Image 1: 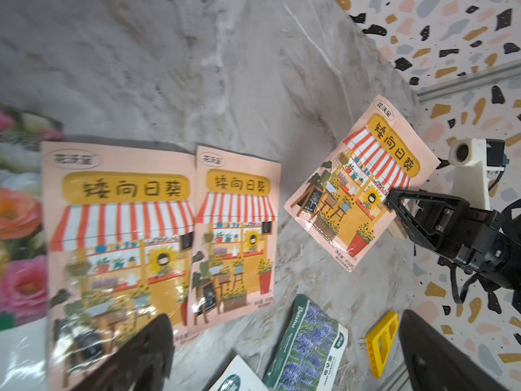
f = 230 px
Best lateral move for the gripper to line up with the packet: right.
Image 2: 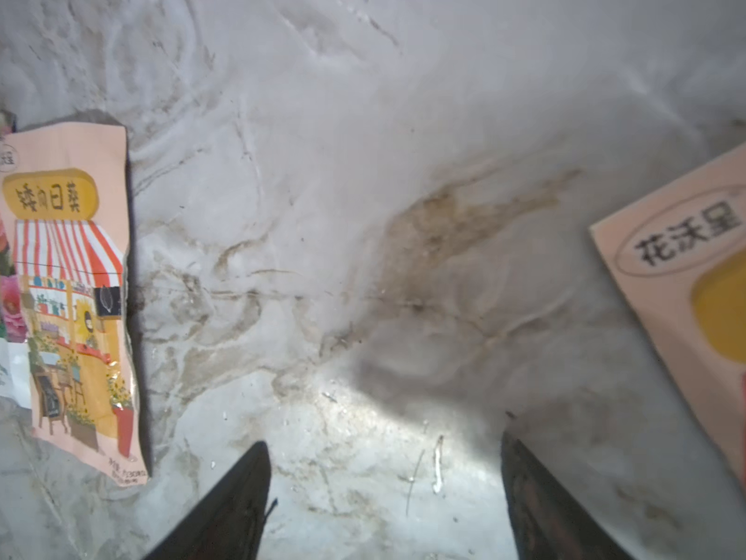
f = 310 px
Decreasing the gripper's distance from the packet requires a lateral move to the left.
